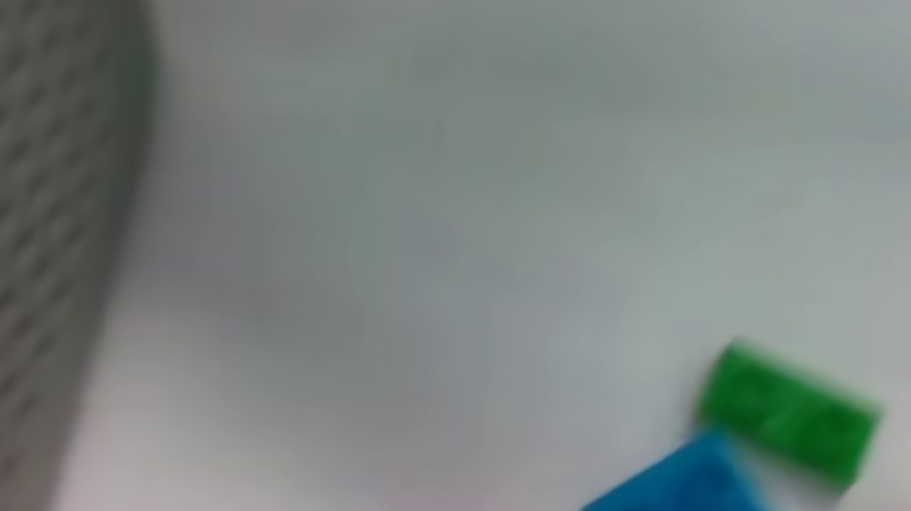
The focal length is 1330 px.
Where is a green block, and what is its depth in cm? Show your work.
Position in the image: (759, 398)
Edge pixels: (710, 378), (865, 448)
Apparent size = √((865 − 710)² + (448 − 378)²) = 170 px
Physical size ≈ 3.0 cm
Depth = focal length × physical size / apparent size = 1330 × 3.0 / 170 = 23.5 cm
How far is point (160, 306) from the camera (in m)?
0.262
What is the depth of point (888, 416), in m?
0.258
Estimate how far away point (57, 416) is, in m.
0.230
